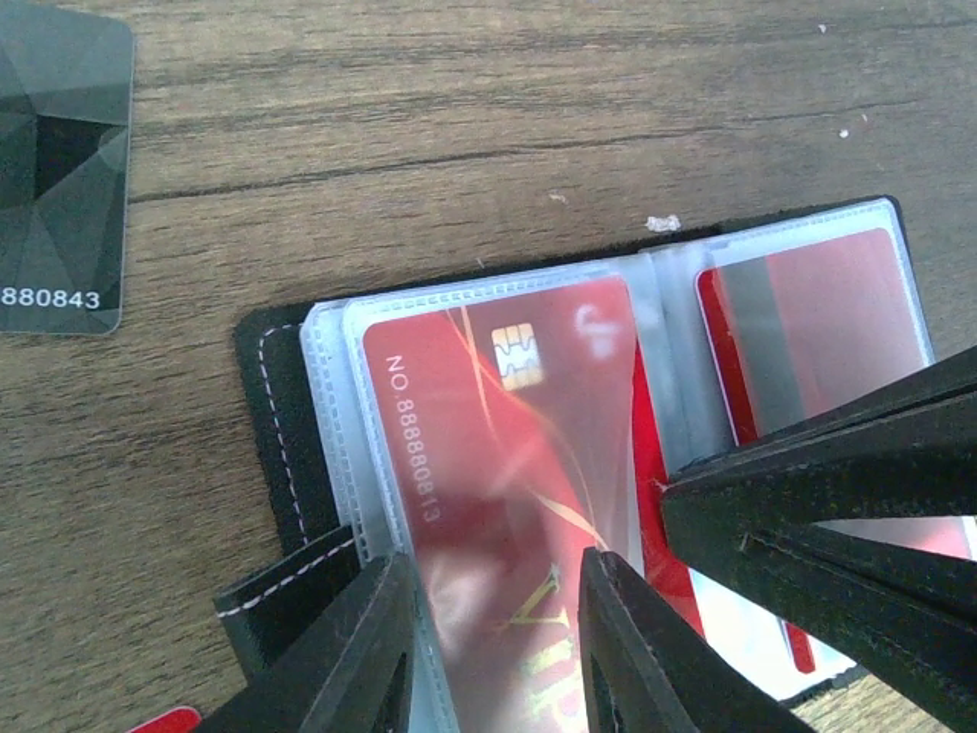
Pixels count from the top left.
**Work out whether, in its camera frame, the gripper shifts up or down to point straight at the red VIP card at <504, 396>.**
up

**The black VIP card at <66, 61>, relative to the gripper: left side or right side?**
left

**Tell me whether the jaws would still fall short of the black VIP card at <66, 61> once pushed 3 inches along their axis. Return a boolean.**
False

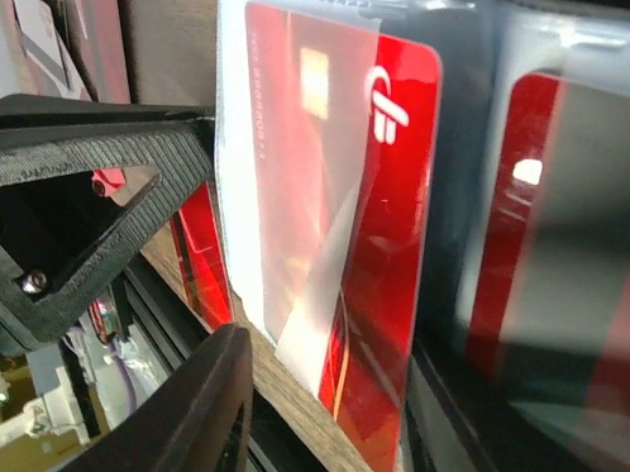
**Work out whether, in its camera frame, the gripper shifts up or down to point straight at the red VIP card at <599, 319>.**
up

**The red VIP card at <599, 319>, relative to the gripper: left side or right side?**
right

